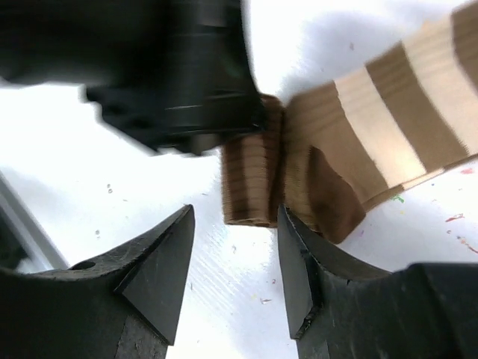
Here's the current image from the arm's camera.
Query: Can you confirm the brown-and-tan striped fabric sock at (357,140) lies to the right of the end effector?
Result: yes
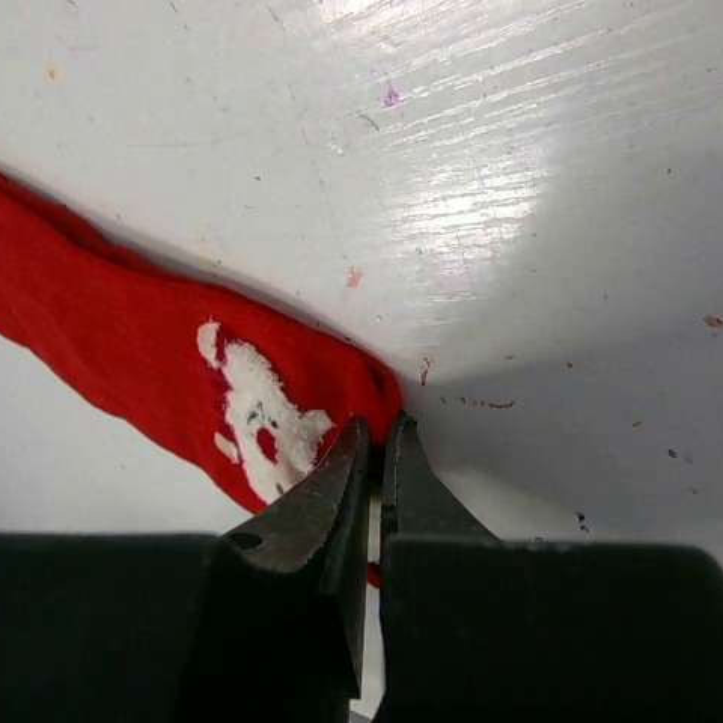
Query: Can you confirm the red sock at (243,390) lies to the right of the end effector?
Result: no
